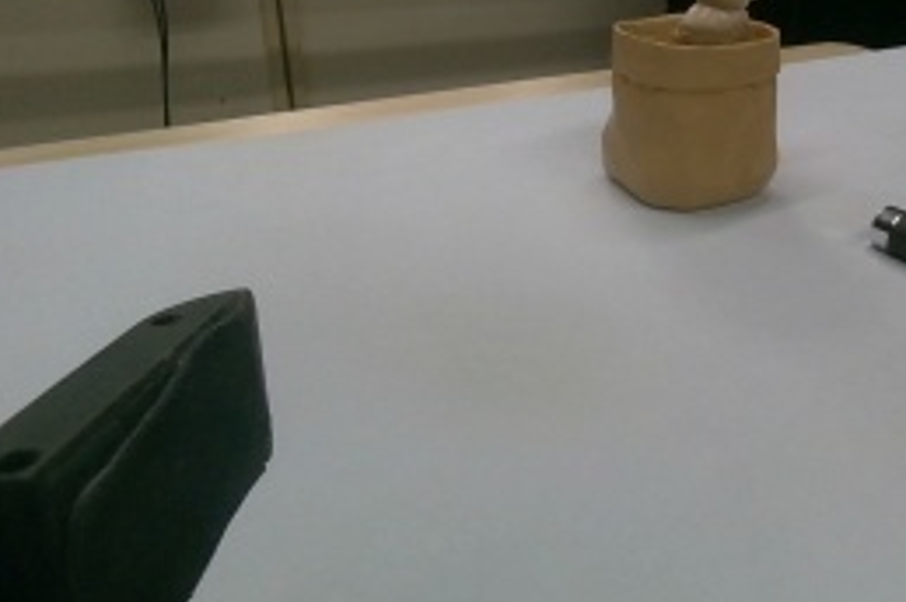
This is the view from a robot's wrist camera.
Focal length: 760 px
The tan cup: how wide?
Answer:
2.9 inches
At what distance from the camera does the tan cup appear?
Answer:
13.1 inches
